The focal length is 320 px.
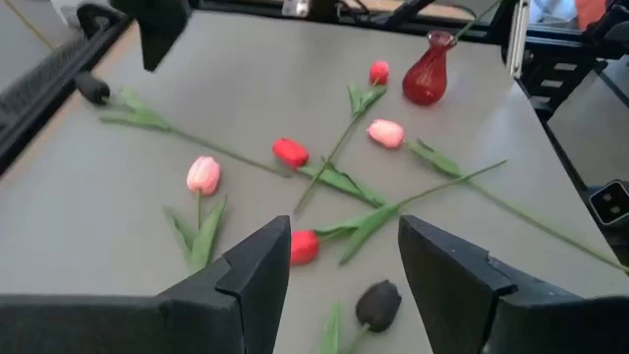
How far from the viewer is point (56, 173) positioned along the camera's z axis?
1.219 feet

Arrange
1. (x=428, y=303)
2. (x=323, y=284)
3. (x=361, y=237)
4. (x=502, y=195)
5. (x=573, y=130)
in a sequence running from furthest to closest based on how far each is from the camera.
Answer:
(x=573, y=130) → (x=502, y=195) → (x=361, y=237) → (x=323, y=284) → (x=428, y=303)

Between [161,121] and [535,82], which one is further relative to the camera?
[535,82]

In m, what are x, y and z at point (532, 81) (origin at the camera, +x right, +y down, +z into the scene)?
(0.481, -0.221, 0.705)

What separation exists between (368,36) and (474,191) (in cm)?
37.7

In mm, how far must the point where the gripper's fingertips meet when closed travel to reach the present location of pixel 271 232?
31

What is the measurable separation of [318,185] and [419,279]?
0.30 meters

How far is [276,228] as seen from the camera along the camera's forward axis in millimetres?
92

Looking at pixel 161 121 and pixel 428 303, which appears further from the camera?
pixel 161 121

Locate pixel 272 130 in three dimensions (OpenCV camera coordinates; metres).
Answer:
(-0.062, -0.069, 0.444)

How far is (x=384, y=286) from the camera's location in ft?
0.97

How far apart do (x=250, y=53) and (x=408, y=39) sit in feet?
1.02

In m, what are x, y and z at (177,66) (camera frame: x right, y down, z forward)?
(-0.228, -0.186, 0.518)

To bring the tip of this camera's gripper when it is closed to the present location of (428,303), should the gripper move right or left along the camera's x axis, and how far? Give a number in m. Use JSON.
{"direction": "right", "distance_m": 0.020}

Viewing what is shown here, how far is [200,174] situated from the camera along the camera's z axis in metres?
0.36

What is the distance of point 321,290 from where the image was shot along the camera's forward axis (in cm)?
31.3

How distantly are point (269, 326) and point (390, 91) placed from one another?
495 mm

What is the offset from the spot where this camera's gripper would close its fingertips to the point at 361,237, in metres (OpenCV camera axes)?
(0.038, 0.043, 0.236)

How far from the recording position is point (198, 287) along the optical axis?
61mm

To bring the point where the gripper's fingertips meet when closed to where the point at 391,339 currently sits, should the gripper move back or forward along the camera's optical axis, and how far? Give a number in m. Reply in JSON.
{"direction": "forward", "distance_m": 0.180}

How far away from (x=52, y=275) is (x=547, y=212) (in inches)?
21.73

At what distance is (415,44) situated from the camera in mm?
616

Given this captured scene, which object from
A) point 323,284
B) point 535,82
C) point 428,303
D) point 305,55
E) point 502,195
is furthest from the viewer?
point 535,82

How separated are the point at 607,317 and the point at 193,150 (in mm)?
423

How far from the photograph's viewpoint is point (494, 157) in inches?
17.59

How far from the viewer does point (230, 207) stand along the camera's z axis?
1.189ft
